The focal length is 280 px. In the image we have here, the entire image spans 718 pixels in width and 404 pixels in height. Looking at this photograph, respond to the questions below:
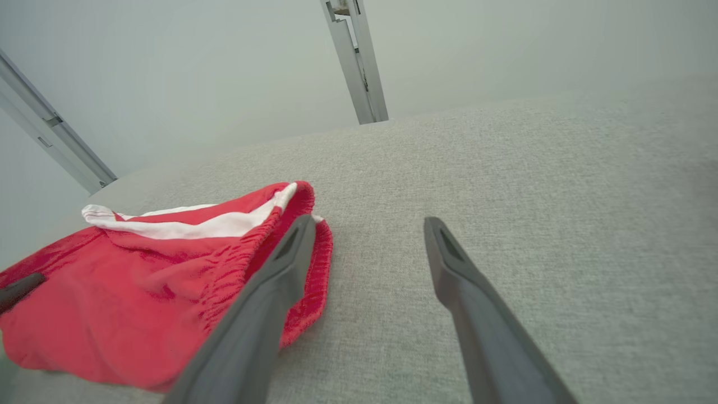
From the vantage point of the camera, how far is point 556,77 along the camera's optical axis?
546mm

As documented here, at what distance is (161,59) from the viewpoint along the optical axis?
26.23 inches

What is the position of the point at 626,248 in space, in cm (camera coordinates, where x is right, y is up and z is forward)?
(14.3, -2.5, 14.3)

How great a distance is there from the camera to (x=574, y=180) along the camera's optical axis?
0.613 ft

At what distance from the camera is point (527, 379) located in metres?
0.05

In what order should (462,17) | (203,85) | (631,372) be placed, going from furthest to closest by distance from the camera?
(203,85) → (462,17) → (631,372)

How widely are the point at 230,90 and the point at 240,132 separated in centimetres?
11.6

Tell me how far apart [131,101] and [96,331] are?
825 millimetres

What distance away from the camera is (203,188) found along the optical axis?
1.123 feet

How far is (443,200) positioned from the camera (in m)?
0.21

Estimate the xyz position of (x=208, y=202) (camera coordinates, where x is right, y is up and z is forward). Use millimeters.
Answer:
(-167, -2, 306)

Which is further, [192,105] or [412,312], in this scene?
[192,105]

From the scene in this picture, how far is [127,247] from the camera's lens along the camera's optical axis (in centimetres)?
24.7

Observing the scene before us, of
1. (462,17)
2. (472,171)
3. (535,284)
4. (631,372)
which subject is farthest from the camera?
(462,17)

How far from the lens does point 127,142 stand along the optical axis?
858 millimetres

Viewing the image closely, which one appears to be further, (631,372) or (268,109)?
(268,109)

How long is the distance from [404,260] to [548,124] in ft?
0.64

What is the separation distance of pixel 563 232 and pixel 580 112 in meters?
0.17

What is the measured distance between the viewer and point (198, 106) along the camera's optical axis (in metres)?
0.73

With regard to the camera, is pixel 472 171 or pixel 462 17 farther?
pixel 462 17

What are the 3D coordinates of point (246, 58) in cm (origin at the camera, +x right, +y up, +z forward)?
(-26.0, 32.8, 63.4)

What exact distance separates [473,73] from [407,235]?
0.52 metres

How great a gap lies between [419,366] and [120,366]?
0.569 ft
